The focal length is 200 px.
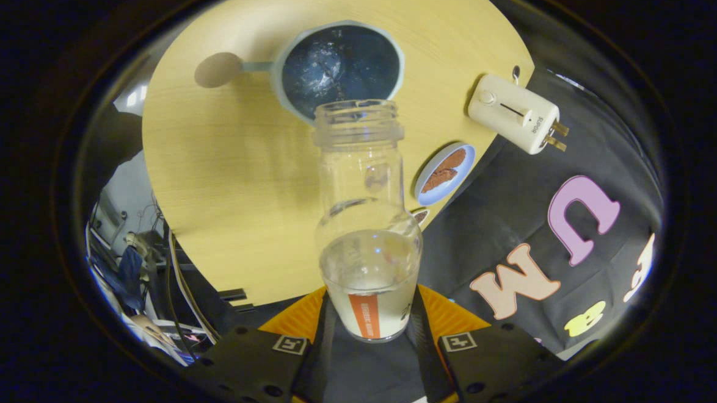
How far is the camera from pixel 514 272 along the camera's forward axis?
0.572 m

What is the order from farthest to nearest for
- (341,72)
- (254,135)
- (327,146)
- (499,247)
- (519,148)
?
(499,247) > (519,148) > (254,135) > (341,72) > (327,146)

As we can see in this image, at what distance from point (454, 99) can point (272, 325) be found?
423 millimetres

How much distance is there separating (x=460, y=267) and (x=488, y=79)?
82.8 cm

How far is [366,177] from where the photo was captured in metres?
0.084

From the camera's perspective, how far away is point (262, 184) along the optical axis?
0.264m

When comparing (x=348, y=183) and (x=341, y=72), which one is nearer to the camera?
(x=348, y=183)

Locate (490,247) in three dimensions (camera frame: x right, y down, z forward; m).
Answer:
(0.536, 0.216, 0.671)

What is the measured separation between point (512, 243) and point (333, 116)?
32.88 inches

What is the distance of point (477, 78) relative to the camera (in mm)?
262

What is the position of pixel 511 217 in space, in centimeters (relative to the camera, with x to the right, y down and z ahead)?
(59.0, 6.8, 60.8)

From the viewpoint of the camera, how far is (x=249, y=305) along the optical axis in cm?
56.1

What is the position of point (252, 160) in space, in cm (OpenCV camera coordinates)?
(-13.7, -6.1, 22.7)

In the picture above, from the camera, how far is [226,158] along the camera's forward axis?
20.3 cm

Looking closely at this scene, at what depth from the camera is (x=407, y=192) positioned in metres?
0.469

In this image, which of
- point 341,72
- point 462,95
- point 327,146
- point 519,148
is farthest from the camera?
point 519,148

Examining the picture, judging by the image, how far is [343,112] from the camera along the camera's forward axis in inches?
2.92

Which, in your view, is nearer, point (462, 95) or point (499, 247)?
point (462, 95)

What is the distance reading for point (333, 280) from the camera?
3.78 inches

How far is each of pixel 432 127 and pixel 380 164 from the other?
31.4 cm

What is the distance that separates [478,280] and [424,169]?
2.194 ft

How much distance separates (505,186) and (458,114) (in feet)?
1.627

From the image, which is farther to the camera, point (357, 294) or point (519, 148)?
point (519, 148)
